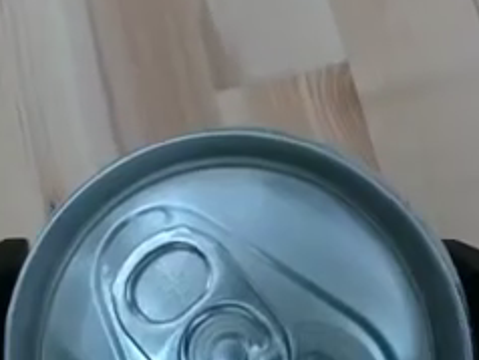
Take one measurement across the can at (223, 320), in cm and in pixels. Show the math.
Actual span ≈ 5.7 cm
Edge pixels: (9, 320), (465, 320)
Span in the image = 465 − 9 = 456 px
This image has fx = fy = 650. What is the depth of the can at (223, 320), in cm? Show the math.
Distance = focal length × actual span ÷ span in the image = 650 × 5.7 ÷ 456 = 8.1 cm
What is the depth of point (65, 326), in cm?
8.5
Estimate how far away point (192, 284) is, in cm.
8.4
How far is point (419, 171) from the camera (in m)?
0.198
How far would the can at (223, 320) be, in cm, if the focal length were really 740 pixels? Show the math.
Distance = focal length × actual span ÷ span in the image = 740 × 5.7 ÷ 456 = 9.2 cm
